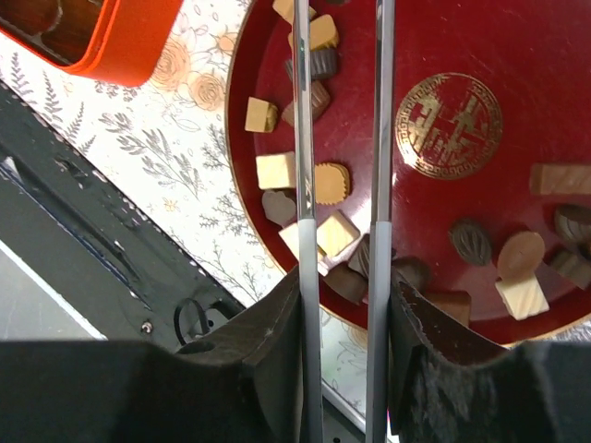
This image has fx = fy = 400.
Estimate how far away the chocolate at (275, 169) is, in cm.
28.2
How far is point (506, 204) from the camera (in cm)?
27.1
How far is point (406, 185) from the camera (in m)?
0.281
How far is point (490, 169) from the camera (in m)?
0.269
